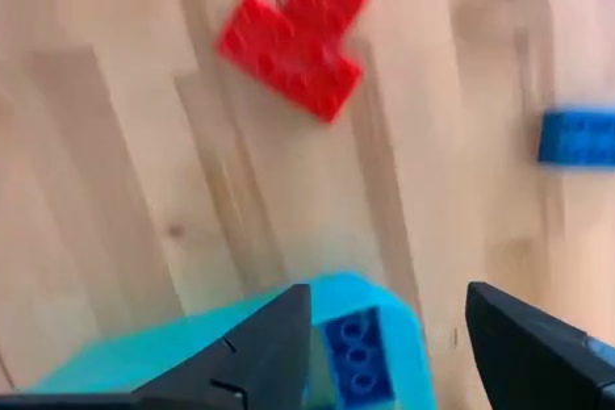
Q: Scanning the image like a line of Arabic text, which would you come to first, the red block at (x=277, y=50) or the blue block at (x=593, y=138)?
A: the blue block
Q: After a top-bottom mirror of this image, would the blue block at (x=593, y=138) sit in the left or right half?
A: right
